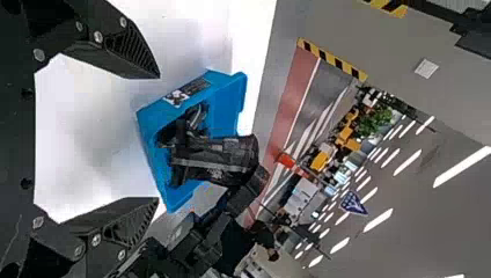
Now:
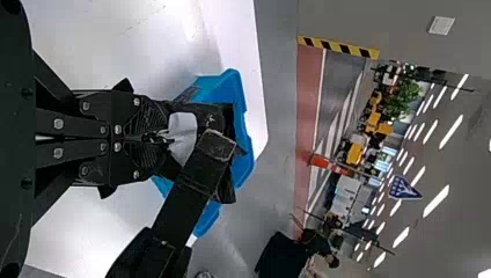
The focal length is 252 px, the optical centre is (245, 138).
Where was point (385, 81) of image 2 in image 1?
[364, 101]
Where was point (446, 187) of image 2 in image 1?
[390, 210]
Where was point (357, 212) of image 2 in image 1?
[307, 214]
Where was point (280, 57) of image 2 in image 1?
[277, 54]
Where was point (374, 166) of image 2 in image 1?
[334, 176]
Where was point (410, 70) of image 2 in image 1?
[389, 97]
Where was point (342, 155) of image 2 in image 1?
[308, 160]
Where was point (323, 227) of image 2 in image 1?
[273, 222]
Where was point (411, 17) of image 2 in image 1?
[404, 53]
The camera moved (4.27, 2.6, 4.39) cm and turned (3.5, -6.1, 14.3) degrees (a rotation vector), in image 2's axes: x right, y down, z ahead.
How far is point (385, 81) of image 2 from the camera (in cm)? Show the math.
Same point in image 1: (364, 101)
Lens distortion: small
With the camera's turn undone = (364, 101) rotated by (-3.5, 6.1, -14.3) degrees = (385, 82)
Parallax in y = 82 - 81 = 1 px, too small to triangulate
Estimated depth ~ 867.0 cm
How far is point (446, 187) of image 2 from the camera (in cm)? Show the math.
Same point in image 1: (390, 210)
Lens distortion: small
With the camera's turn undone = (390, 210) rotated by (-3.5, 6.1, -14.3) degrees = (448, 188)
Parallax in x = 448 - 446 = 2 px, too small to triangulate
Estimated depth ~ 447.9 cm
